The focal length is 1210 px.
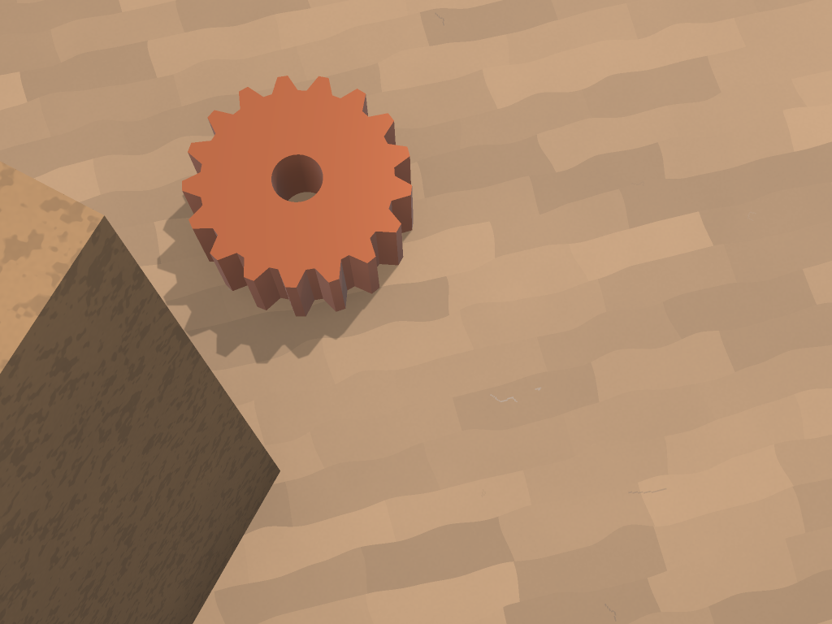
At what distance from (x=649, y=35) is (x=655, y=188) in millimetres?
46

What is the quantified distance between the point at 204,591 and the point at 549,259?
4.73 inches

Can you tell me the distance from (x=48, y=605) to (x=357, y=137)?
0.15m

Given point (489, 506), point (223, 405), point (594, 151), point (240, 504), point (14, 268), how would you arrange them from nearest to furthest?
point (14, 268), point (223, 405), point (240, 504), point (489, 506), point (594, 151)

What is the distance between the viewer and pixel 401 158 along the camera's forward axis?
299 millimetres

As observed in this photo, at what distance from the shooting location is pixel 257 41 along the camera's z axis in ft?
1.10

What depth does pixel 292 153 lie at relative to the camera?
0.982 ft

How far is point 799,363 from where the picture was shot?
307mm

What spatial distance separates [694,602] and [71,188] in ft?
0.63

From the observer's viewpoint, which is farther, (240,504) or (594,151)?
(594,151)

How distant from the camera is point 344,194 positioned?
296mm

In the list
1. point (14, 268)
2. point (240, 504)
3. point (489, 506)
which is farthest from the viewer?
point (489, 506)

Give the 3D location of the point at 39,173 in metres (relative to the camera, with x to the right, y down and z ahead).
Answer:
(-0.101, -0.037, 0.324)

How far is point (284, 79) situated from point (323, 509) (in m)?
0.11

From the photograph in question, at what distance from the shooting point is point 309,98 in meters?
0.30

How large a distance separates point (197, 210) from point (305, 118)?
3.6 centimetres

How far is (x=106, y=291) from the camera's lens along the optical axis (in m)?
0.15

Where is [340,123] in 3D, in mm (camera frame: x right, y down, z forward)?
(-19, -47, 302)

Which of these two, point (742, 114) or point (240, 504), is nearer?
point (240, 504)

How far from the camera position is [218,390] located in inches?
8.46

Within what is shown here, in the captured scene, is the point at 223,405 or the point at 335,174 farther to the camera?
the point at 335,174

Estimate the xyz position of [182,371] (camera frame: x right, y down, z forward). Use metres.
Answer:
(-0.037, 0.009, 0.191)

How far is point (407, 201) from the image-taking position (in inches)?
11.77
